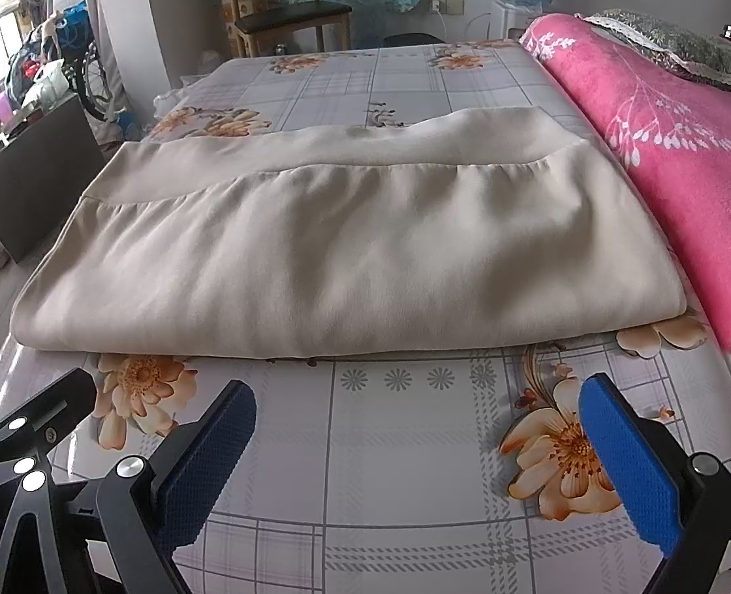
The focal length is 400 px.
Which is farther out, the surface at [495, 410] or the surface at [95, 87]?
the surface at [95, 87]
please estimate depth for the surface at [607, 538]
[centimetres]
15.0 cm
Distance of the surface at [148, 21] from the lens, in centimetres?
122.4 cm
